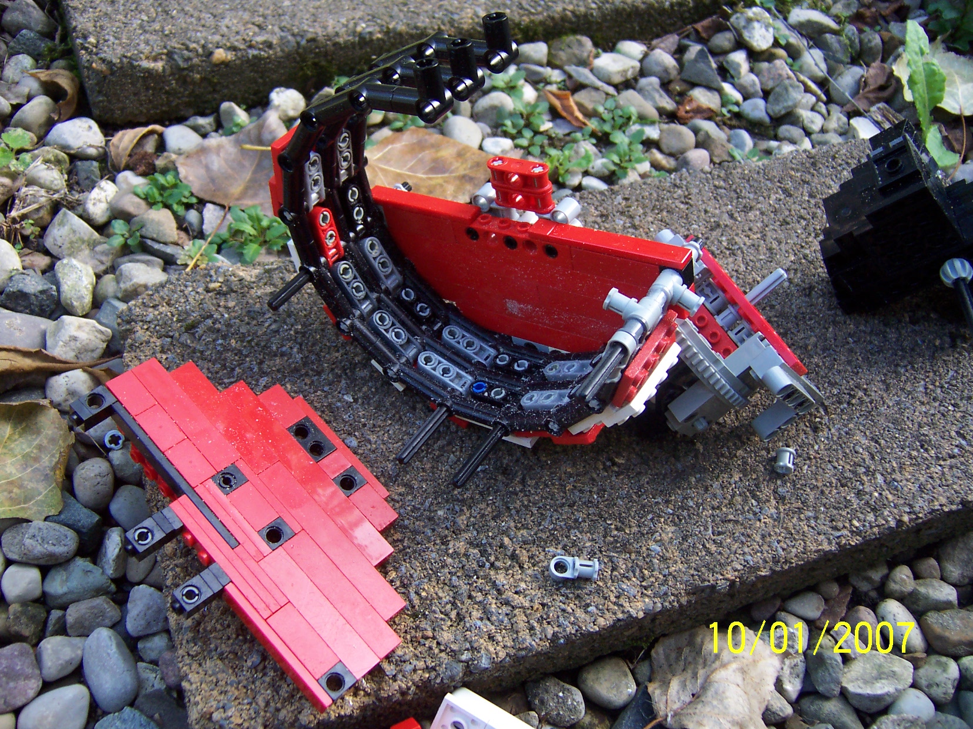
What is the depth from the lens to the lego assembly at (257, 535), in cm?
30.8
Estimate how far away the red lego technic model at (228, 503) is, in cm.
30.8
